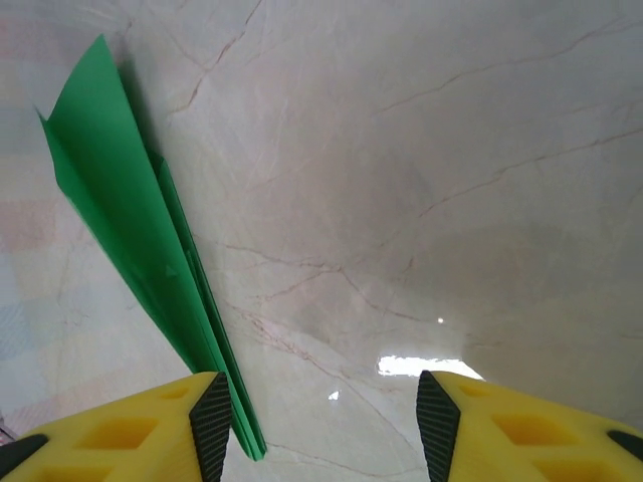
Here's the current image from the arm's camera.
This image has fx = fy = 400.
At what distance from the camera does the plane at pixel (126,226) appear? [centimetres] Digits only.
18.7
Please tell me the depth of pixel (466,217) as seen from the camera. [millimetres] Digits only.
93
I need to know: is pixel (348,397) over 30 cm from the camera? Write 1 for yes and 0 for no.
0
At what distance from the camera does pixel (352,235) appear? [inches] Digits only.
4.5
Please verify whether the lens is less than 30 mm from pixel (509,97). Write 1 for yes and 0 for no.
0
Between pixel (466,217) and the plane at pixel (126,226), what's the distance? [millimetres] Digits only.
157
